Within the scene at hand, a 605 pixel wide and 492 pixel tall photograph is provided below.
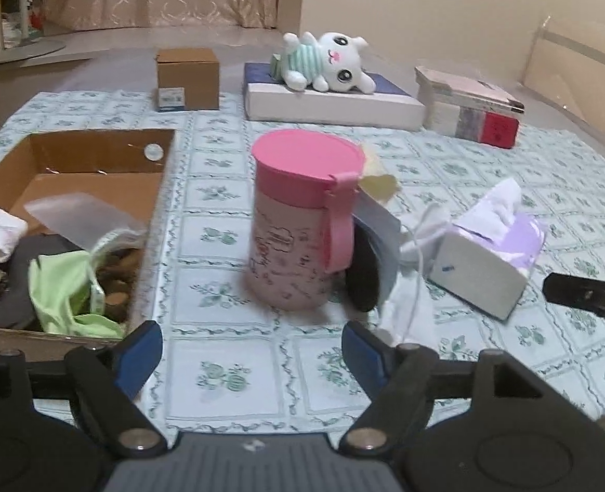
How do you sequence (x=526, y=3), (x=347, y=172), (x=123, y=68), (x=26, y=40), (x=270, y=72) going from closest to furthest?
1. (x=347, y=172)
2. (x=270, y=72)
3. (x=123, y=68)
4. (x=26, y=40)
5. (x=526, y=3)

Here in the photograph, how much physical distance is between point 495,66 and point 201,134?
5.603 ft

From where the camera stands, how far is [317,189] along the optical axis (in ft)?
0.89

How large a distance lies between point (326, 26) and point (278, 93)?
38.48 inches

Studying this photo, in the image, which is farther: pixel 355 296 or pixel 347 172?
pixel 355 296

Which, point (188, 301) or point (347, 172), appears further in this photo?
point (188, 301)

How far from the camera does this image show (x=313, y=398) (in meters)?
0.27

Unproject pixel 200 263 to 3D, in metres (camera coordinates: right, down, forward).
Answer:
(-0.099, 0.017, 0.370)

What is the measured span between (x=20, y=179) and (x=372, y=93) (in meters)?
0.65

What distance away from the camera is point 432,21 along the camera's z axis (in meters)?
1.46

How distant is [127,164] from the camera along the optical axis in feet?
1.56

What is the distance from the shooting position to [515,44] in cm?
157.3

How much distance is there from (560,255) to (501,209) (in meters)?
0.19

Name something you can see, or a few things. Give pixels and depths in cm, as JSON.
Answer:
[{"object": "light green cloth", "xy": [66, 289], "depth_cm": 26.2}]

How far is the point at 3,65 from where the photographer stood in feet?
3.83

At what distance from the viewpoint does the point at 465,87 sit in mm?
770

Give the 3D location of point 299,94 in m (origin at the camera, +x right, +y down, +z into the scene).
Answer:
(-0.001, -0.280, 0.682)

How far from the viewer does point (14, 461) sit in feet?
0.14
